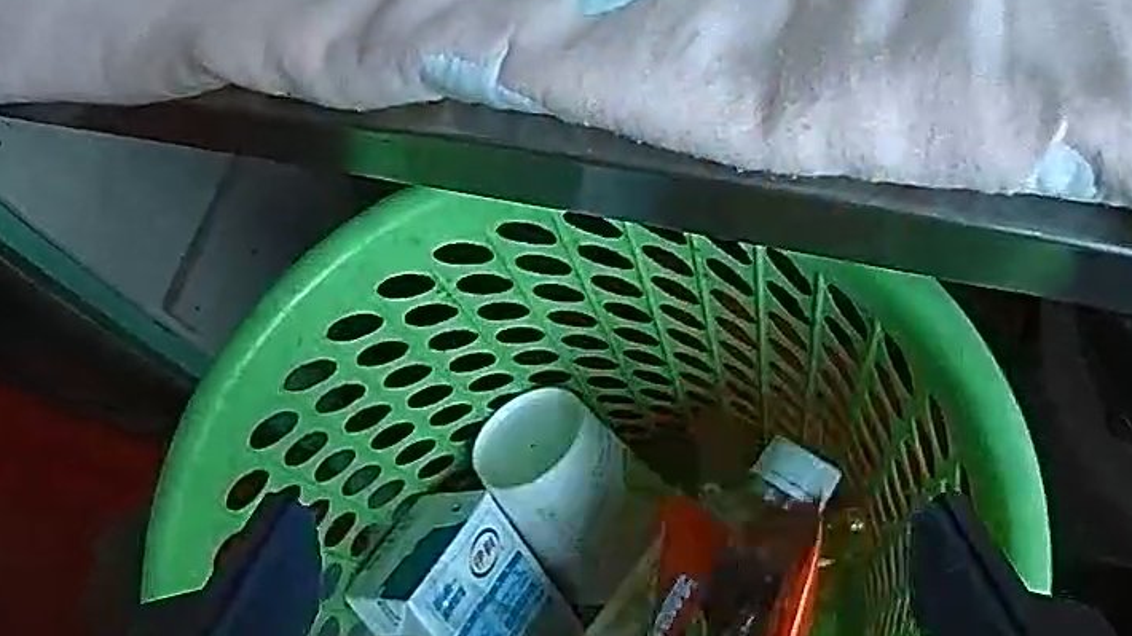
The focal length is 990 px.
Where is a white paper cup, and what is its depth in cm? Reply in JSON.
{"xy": [550, 461], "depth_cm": 38.8}
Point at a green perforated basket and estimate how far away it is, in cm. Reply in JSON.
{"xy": [356, 389], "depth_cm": 35.8}
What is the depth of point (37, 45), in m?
0.292
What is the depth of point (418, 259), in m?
0.334
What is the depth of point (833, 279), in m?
0.293
